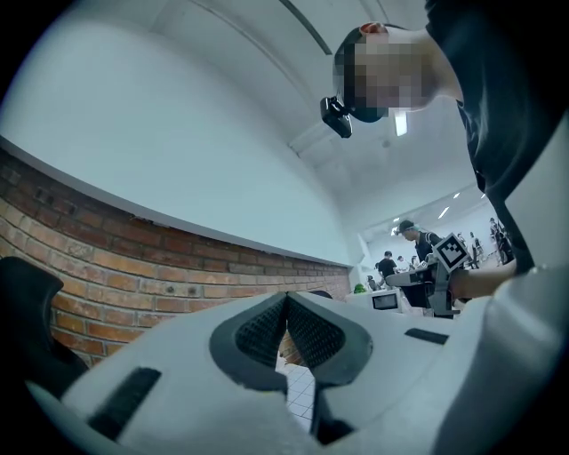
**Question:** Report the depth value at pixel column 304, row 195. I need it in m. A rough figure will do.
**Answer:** 1.4 meters

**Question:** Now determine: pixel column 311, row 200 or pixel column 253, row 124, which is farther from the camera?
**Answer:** pixel column 311, row 200

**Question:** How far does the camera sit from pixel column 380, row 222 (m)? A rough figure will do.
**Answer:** 2.3 meters

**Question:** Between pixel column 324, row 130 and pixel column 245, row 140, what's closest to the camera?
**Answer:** pixel column 245, row 140

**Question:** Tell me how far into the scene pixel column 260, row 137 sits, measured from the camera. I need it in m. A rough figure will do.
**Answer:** 1.0 meters

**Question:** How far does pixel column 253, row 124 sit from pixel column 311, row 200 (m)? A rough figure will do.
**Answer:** 1.0 meters

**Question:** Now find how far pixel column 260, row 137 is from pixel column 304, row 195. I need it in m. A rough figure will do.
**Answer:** 0.7 meters

